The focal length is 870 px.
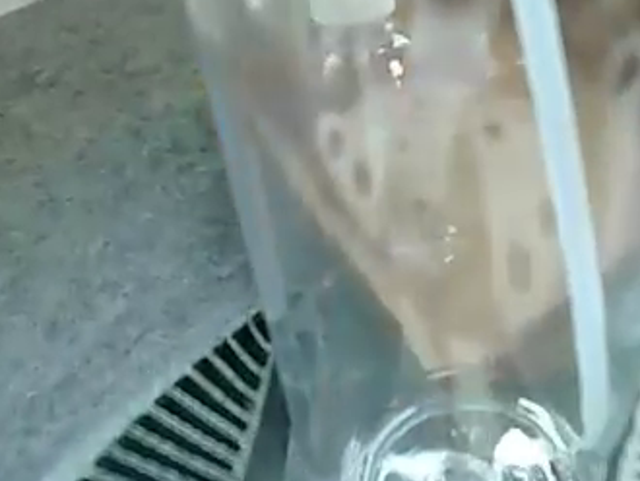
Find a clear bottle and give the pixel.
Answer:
(423, 220)

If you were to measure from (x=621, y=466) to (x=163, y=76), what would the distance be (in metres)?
0.333

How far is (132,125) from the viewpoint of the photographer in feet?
1.238

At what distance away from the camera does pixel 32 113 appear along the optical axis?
0.397 metres

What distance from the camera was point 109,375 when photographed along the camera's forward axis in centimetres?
30.0

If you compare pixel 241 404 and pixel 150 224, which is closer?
pixel 241 404

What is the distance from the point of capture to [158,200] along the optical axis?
1.133 ft

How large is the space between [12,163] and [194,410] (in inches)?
11.74

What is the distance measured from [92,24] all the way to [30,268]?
0.149 m

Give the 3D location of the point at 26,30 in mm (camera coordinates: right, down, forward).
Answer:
(-146, -105, 439)

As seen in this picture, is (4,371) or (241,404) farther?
(4,371)

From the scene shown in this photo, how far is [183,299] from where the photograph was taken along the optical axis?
0.313 metres

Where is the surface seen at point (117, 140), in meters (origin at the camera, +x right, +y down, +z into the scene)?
(-0.086, -0.042, 0.373)

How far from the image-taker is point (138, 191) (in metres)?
0.352

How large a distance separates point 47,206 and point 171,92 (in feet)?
0.241

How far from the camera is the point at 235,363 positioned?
117mm

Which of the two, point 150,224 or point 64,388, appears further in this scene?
point 150,224

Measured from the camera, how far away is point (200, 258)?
322 mm
